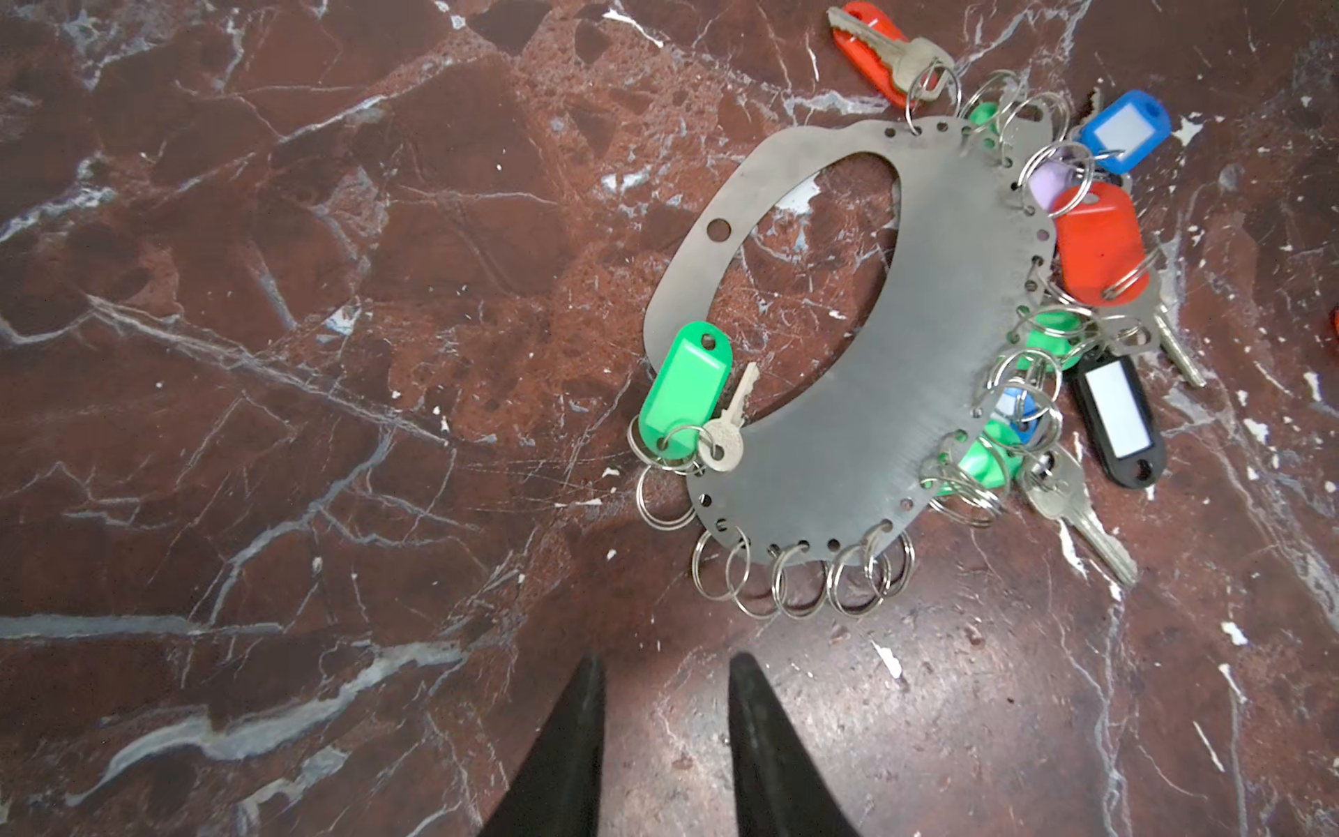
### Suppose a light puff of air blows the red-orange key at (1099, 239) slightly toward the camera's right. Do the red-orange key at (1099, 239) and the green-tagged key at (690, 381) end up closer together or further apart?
further apart

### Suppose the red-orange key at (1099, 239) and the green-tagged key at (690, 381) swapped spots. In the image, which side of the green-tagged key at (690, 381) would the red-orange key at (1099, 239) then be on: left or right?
left

